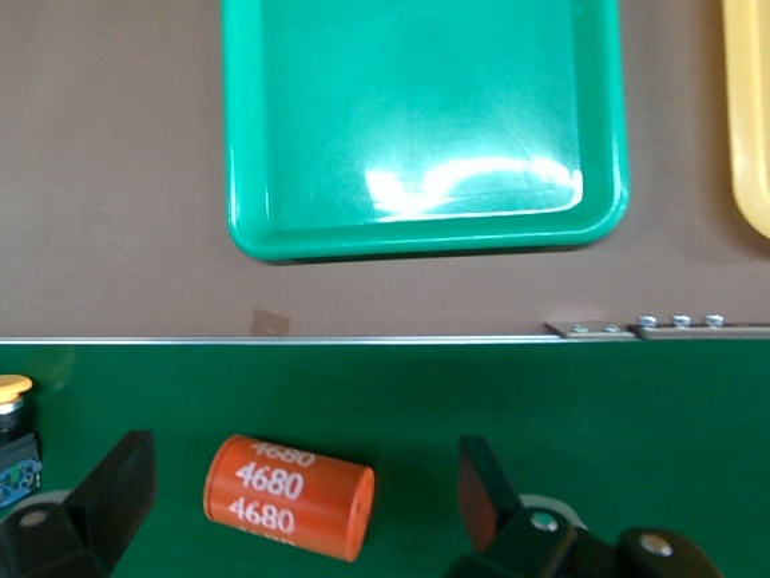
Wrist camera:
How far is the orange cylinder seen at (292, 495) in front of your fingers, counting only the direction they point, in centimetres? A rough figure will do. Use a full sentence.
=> The approach-axis offset between the TCP and the orange cylinder seen at (292, 495) is 9 cm.
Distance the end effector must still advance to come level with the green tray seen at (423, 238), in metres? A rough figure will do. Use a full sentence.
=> The forward distance from the fingertips along the gripper's axis to the green tray seen at (423, 238) is 0.17 m.
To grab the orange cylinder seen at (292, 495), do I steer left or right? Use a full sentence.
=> With respect to the fingers, the orange cylinder seen at (292, 495) is located on the left.
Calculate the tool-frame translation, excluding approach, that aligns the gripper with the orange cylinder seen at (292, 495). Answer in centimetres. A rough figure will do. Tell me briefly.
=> Shift 2 cm left and 7 cm down.
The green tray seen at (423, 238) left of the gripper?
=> no
